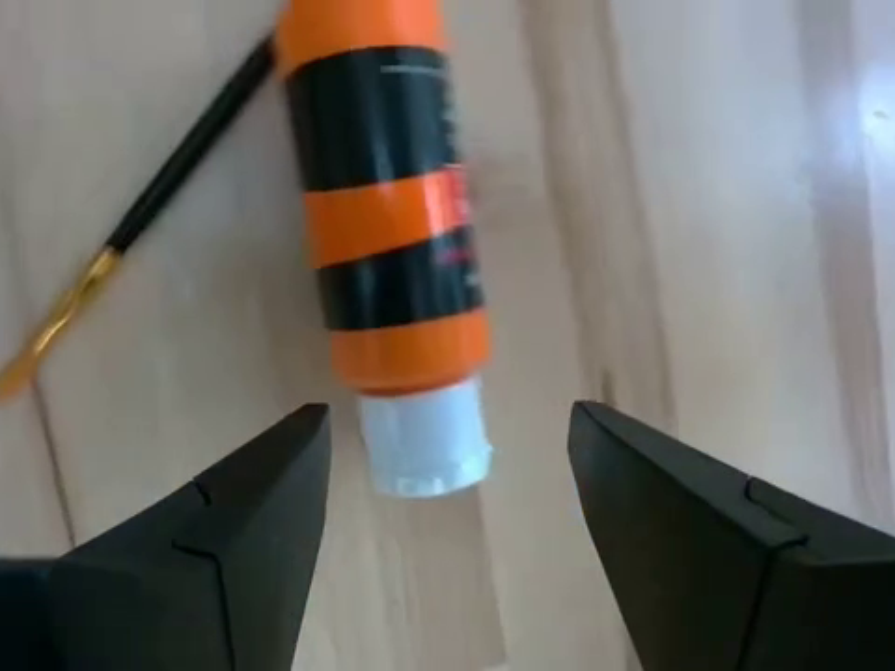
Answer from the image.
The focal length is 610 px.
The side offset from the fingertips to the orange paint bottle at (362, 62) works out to 0.019 m left.
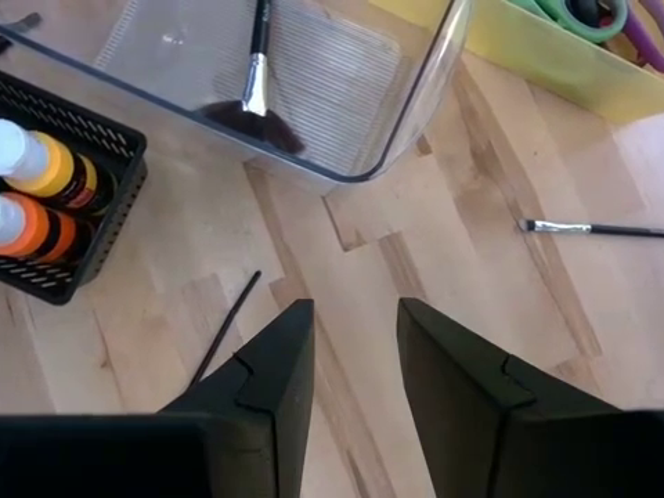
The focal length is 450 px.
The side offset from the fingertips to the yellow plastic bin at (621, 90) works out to 0.185 m right.
